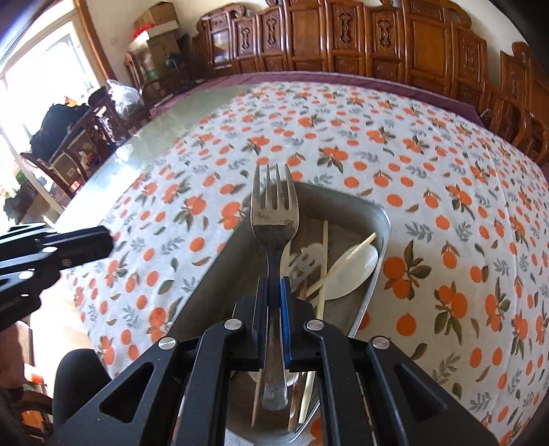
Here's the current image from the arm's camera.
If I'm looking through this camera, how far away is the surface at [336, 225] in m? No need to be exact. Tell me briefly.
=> Approximately 0.22m.
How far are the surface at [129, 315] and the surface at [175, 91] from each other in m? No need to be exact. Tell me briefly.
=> Roughly 1.77m in a straight line.
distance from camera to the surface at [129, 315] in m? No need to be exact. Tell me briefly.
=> Approximately 0.21m.
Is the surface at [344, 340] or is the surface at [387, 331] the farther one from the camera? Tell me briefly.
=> It's the surface at [387, 331].
